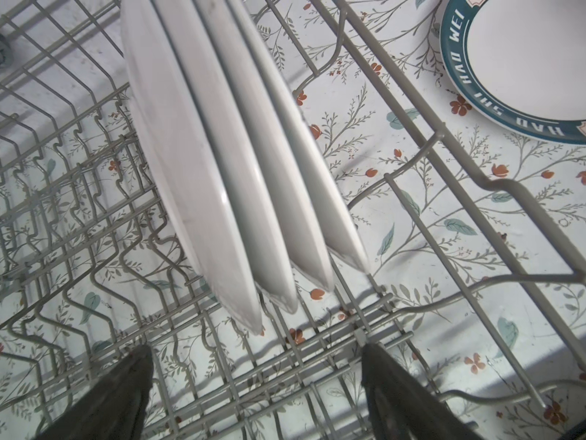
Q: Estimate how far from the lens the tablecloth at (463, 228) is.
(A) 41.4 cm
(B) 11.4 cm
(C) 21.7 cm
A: C
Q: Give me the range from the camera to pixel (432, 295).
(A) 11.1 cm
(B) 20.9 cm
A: B
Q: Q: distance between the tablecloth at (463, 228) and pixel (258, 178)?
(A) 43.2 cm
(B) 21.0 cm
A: B
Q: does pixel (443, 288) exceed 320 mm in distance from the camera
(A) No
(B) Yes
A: A
